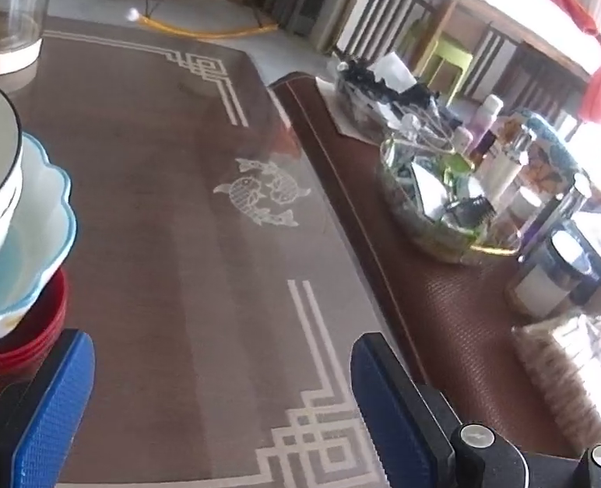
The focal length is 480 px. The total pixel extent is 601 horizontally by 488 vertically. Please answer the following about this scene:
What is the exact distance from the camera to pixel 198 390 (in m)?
0.30

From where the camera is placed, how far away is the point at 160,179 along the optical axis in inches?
16.60

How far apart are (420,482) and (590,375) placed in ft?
1.89

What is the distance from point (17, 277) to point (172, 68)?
0.46m

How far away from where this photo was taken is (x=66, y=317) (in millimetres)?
286

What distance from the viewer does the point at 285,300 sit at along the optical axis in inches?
15.15

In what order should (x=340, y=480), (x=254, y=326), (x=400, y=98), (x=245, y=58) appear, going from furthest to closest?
1. (x=400, y=98)
2. (x=245, y=58)
3. (x=254, y=326)
4. (x=340, y=480)

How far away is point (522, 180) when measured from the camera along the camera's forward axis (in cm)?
76.9

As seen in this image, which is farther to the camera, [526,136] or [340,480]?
[526,136]

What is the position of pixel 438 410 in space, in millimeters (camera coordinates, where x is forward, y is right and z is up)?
(89, 28, -33)

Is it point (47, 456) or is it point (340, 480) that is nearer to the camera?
point (47, 456)

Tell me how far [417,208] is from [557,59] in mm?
2019

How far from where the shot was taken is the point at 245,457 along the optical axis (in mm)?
277

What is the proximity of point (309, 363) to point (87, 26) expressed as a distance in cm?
55.6

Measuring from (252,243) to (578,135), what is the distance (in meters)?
2.89

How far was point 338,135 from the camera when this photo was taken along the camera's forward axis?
0.79 m

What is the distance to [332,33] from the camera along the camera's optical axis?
7.641ft

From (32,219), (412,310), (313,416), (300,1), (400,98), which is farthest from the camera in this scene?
(300,1)

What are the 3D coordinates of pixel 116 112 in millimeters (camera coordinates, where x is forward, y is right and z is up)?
(466, -191, 139)

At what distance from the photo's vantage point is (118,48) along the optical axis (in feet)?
1.88

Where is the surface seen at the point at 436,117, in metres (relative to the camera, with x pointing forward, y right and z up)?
(0.892, 0.271, 0.240)

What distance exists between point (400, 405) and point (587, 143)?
3.10 m
